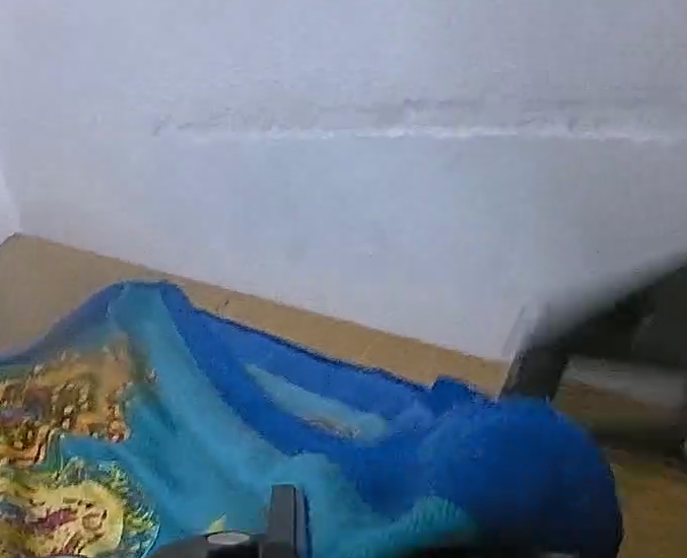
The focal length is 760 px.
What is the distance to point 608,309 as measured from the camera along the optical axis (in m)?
0.25

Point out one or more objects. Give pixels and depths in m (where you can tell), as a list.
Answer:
- blue cloth (510, 467)
- wooden table (663, 507): 0.341 m

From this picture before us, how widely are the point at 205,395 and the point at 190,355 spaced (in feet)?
0.27

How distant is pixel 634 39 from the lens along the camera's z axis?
34.8 cm

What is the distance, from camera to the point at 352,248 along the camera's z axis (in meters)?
0.59

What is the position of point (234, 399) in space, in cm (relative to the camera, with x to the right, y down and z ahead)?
(-7.5, 8.3, 51.9)

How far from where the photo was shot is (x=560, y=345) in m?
0.26

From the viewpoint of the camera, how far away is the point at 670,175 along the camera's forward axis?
0.37m

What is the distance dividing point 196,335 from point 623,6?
1.443ft

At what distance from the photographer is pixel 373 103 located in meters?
0.50

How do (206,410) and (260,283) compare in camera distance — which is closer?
(206,410)

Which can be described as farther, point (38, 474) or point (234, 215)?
point (234, 215)

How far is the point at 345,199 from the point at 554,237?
18.1 centimetres

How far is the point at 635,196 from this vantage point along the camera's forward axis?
39.4cm

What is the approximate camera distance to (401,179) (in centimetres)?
51.8

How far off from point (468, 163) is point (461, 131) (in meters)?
0.02

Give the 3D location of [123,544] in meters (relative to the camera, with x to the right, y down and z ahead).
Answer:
(-0.124, 0.150, 0.400)
